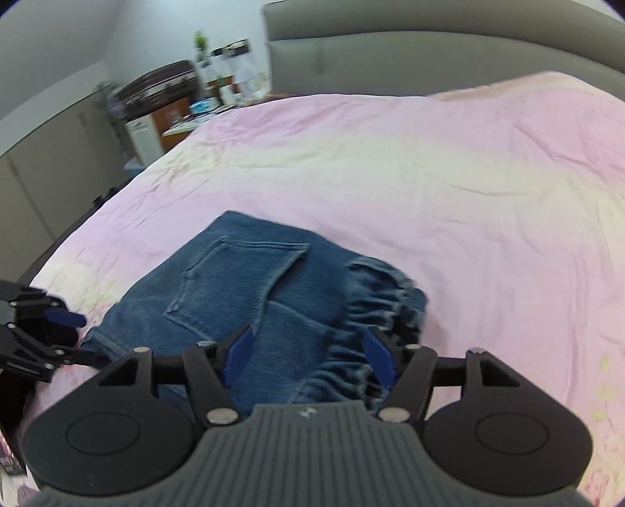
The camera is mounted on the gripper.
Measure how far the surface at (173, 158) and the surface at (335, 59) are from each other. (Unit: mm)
694 mm.
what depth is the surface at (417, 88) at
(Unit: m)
0.770 m.
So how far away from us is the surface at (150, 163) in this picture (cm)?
157.7 cm.
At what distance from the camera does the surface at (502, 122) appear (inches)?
19.6 in.
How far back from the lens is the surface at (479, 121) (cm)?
52.0 cm.
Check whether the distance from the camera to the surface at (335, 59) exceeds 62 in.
No.
